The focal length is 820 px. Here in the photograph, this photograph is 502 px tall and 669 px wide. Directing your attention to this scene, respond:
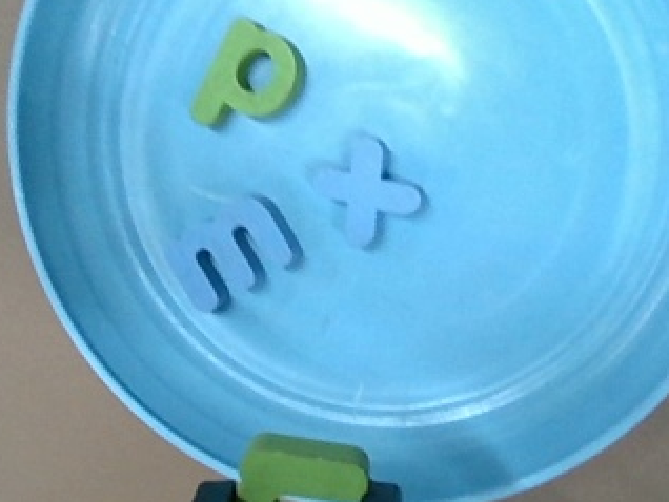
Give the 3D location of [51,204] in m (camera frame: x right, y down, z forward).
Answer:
(-0.081, -0.013, 0.235)

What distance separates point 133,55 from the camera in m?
0.233

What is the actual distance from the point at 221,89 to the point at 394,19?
51mm

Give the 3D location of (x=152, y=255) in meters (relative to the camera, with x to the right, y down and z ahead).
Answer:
(-0.054, 0.001, 0.243)

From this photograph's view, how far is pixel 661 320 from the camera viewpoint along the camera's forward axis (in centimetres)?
20.6

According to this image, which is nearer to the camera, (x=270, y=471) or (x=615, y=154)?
(x=270, y=471)

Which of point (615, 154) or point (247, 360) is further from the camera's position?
point (247, 360)

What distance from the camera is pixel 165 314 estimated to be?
0.243m

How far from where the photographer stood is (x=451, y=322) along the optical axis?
0.228 m

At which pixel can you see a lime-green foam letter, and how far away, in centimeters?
(303,467), 15.0 centimeters

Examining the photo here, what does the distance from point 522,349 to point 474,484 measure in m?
0.039

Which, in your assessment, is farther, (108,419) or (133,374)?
(108,419)

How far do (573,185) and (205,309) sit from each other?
110mm

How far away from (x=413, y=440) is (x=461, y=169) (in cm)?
7.7

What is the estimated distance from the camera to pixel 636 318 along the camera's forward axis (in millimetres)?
210

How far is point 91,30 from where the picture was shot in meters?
0.229

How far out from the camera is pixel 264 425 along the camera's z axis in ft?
0.777

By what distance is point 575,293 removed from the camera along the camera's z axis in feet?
0.714
